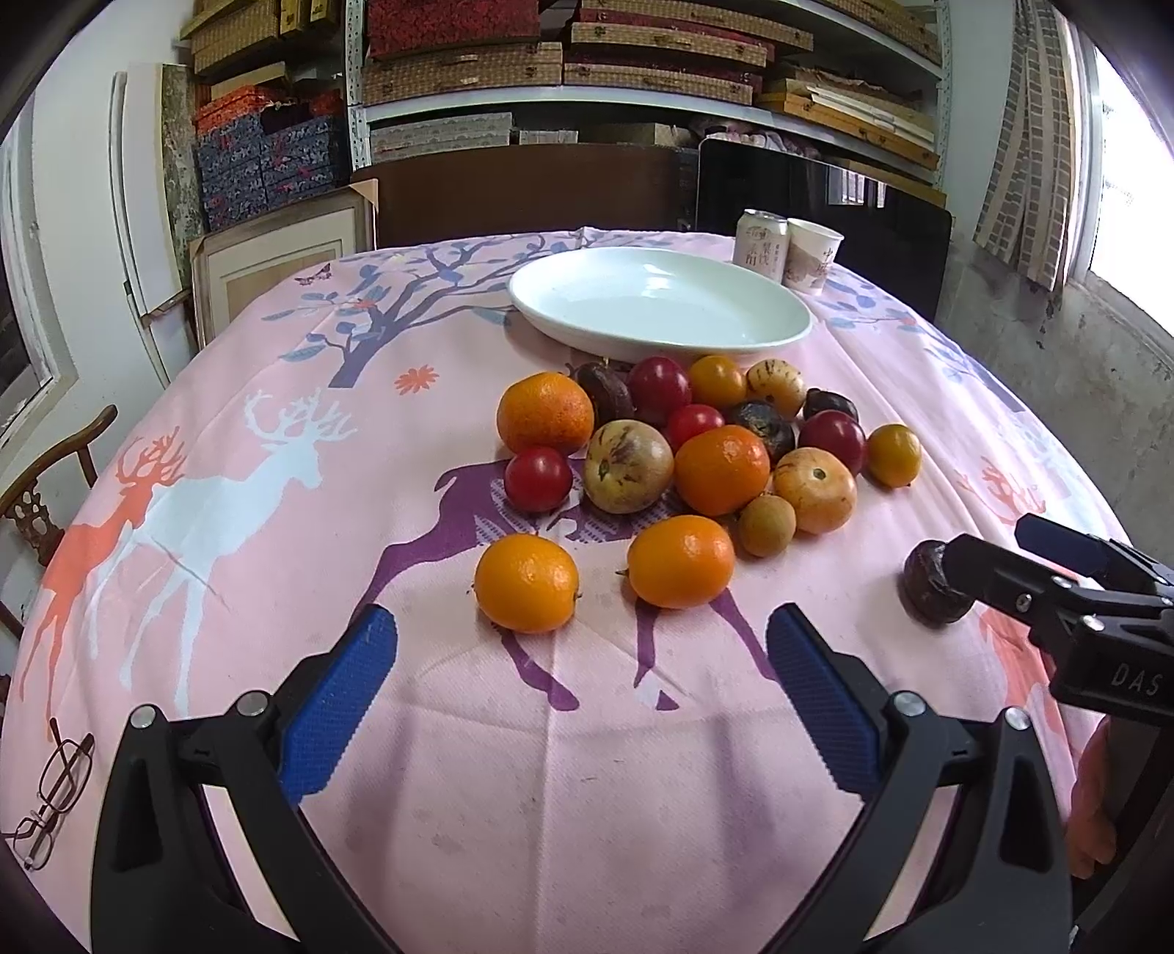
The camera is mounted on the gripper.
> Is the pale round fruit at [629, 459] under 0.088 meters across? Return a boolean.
True
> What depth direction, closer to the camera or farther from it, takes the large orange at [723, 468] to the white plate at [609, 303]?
Farther
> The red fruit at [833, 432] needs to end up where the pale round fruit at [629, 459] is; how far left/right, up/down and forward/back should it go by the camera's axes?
Left by 0.11 meters, down by 0.02 meters, back by 0.03 meters
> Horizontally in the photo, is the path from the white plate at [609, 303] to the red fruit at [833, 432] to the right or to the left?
Right
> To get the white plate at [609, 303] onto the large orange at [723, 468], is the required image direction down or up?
Down
